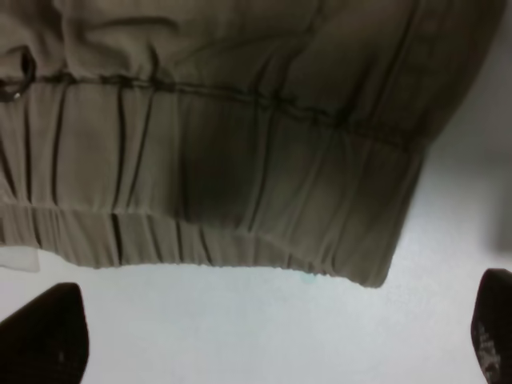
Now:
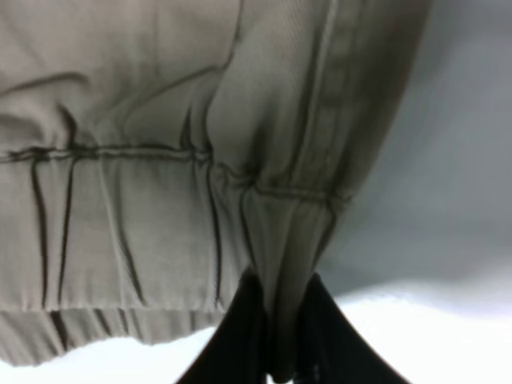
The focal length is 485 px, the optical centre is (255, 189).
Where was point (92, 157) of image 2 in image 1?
[168, 90]
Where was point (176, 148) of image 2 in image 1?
[244, 92]
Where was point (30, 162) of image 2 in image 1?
[117, 86]
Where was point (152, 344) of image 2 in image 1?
[192, 262]
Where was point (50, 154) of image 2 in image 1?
[133, 83]
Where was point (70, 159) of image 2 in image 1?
[150, 89]
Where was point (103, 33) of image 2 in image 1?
out of view
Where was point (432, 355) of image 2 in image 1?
[434, 292]
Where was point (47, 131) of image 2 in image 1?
[134, 63]
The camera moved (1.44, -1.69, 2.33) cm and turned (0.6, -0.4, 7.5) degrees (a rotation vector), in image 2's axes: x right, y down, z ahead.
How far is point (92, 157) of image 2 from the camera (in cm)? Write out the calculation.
Same point in image 1: (168, 90)
Lens distortion: small
Corrected for the turn = (168, 90) rotated by (-0.6, 0.4, -7.5) degrees = (160, 107)
Disparity in x = 160 − 92 = 68 px
Pixels from centre = 160 − 255 = -95 px
Depth = (focal length × move right − pixels from centre × move ahead) ÷ disparity = (485 × 1.44 − (-95) × 2.33) ÷ 68 = (698.4 − (-221.35)) ÷ 68 = 919.75 ÷ 68 = 13.5 cm
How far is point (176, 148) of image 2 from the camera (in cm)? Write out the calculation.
Same point in image 1: (244, 92)
Lens distortion: small
Corrected for the turn = (244, 92) rotated by (-0.6, 0.4, -7.5) degrees = (235, 99)
Disparity in x = 235 − 176 = 59 px
Pixels from centre = 235 − 255 = -20 px
Depth = (focal length × move right − pixels from centre × move ahead) ÷ disparity = (485 × 1.44 − (-20) × 2.33) ÷ 59 = (698.4 − (-46.6)) ÷ 59 = 745 ÷ 59 = 12.6 cm
